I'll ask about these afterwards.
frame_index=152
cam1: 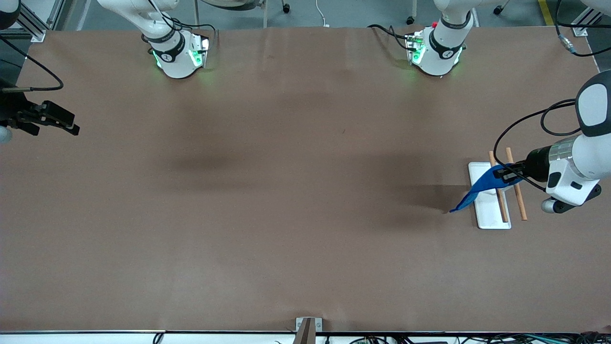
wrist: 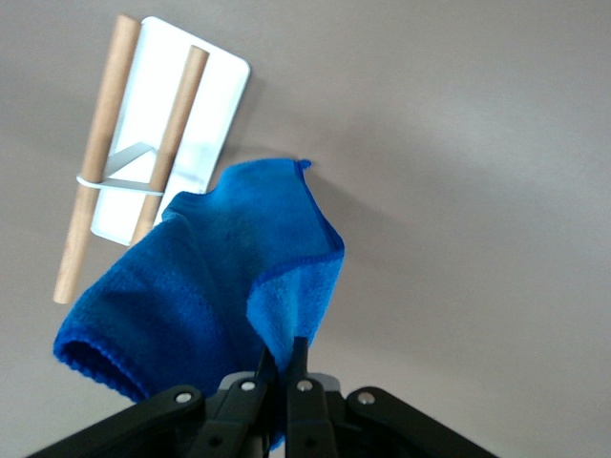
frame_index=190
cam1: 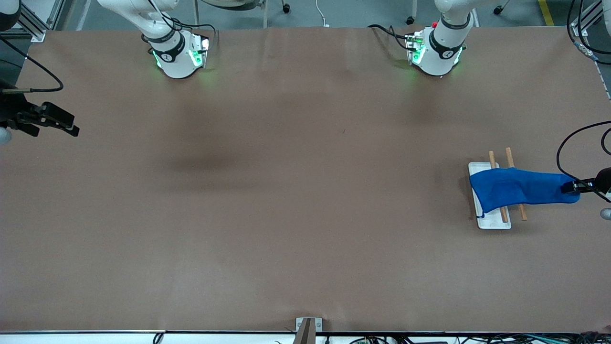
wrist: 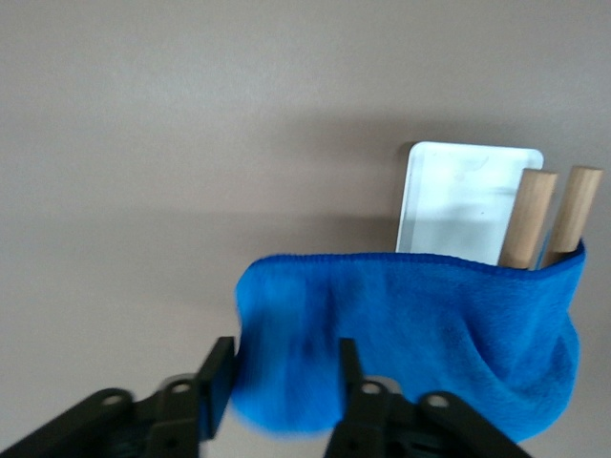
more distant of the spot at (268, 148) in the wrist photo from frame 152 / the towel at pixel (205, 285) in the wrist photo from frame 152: The spot at (268, 148) in the wrist photo from frame 152
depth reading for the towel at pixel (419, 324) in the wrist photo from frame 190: 16.3cm
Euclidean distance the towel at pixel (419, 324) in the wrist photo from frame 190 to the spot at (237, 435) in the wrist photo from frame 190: 33.4cm
